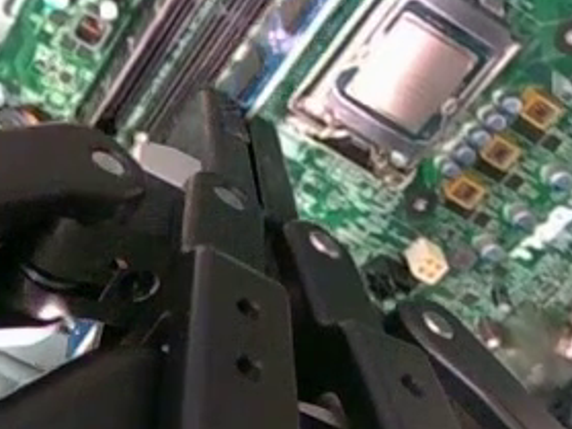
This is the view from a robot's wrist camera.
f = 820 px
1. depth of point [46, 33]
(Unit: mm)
It's 256 mm away.
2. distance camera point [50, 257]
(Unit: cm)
The depth is 10 cm.
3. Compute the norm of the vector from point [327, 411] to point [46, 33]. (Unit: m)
approx 0.20 m
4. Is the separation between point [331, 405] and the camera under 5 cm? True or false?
false
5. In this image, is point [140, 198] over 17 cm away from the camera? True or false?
false
